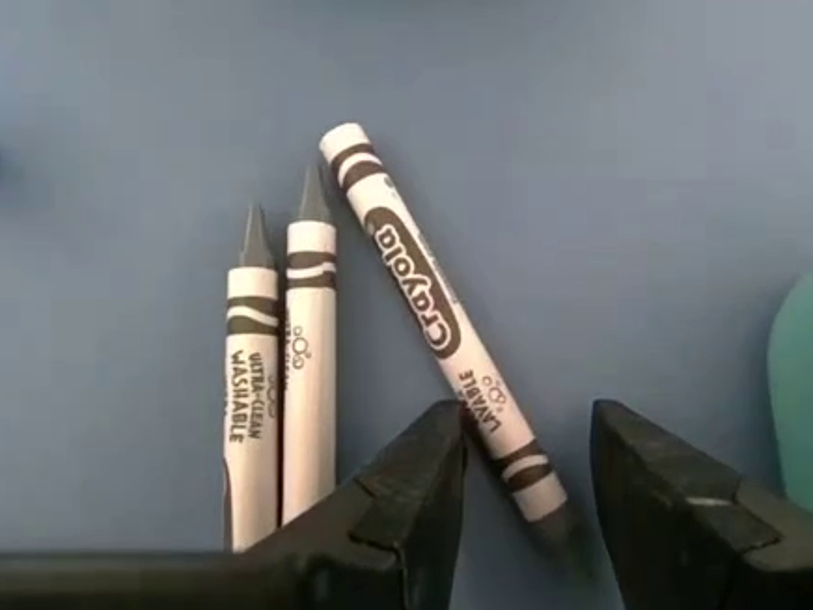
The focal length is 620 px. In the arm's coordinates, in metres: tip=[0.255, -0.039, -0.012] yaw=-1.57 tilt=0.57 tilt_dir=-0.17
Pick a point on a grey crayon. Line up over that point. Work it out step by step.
Grey crayon: at (433, 318)
Spot straight below the gripper: (525, 439)
Error right in the picture: about -0.017 m
Error up in the picture: about 0.020 m
Picture right, in the arm's axes = (cos(yaw), sin(yaw)) = (cos(-1.57), sin(-1.57)) = (0.001, -1.000)
Picture up, in the arm's axes = (-sin(yaw), cos(yaw)) = (1.000, 0.001)
Move = error right * picture right + error up * picture up = -0.017 * (0.001, -1.000) + 0.020 * (1.000, 0.001) = (0.020, 0.017) m
Goal = tip + move = (0.255, -0.039) + (0.020, 0.017) = (0.275, -0.022) m
Length of the move = sqrt(0.020^2 + 0.017^2) = 0.026 m
Lined up before moving (within 0.02 m)? 0.026 >= 0.02, so no
